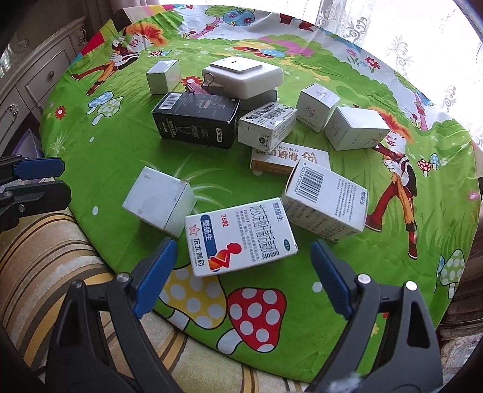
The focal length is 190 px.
How long is it, the white printed rectangular carton at pixel (244,236)?
[1] 0.5 in
[2] 2.6 in
[3] 1.2 in
[4] 0.2 in
=> 2
what's the real distance the white barcode box at pixel (322,202) to the white printed rectangular carton at pixel (244,236)
[1] 10.7 in
[2] 5.1 in
[3] 1.1 in
[4] 2.4 in
=> 4
